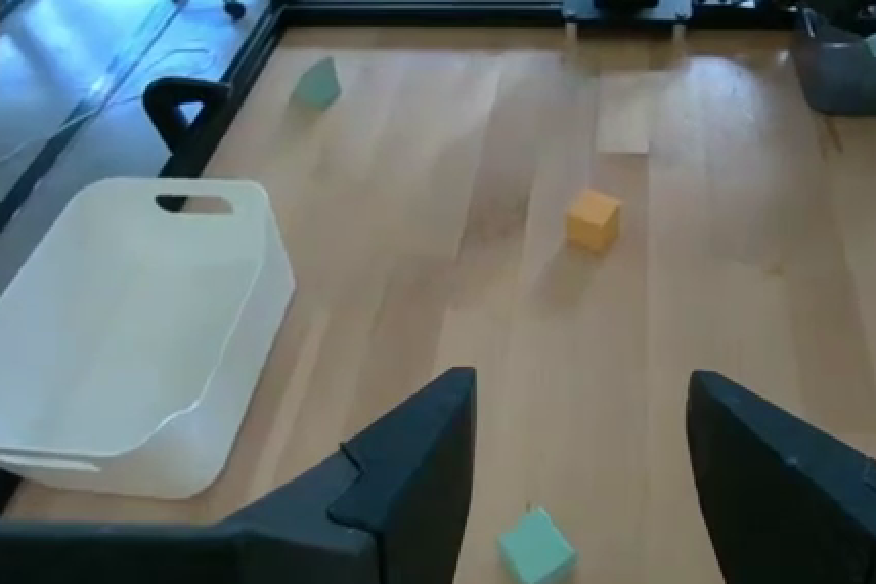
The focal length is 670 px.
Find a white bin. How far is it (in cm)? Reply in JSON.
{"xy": [93, 390], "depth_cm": 44.8}
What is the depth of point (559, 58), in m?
0.662
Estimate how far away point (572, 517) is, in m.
0.377
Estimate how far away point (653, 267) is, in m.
0.486
